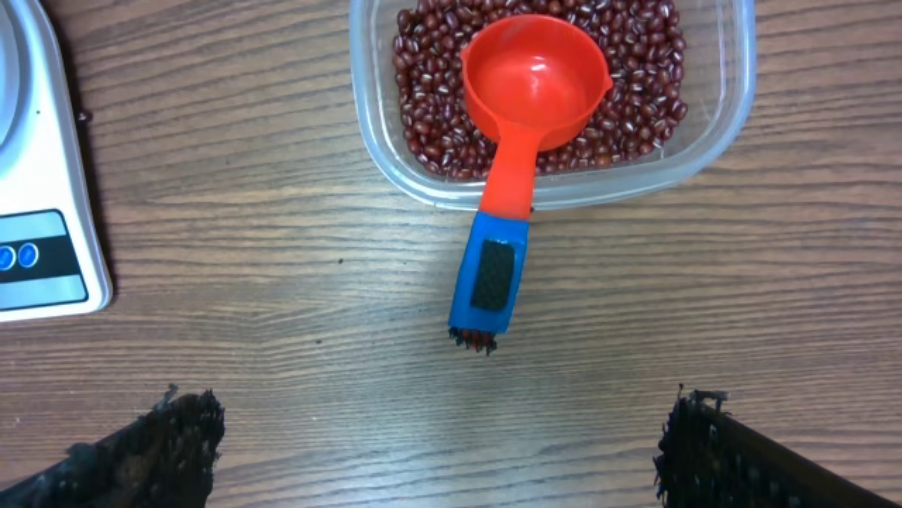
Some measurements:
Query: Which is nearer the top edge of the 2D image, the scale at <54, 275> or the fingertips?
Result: the scale at <54, 275>
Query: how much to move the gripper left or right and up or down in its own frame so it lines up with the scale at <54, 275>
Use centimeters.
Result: left 23.0 cm, down 5.1 cm
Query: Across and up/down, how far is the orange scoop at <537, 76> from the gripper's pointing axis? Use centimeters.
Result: right 4.4 cm, up 5.6 cm
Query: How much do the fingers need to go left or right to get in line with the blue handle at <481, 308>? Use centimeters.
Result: right 1.2 cm
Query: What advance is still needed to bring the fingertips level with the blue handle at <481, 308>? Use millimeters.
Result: ~74 mm
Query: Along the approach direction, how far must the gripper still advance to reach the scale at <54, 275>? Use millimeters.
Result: ~161 mm
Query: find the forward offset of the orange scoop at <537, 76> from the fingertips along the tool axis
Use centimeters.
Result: ~17.0 cm
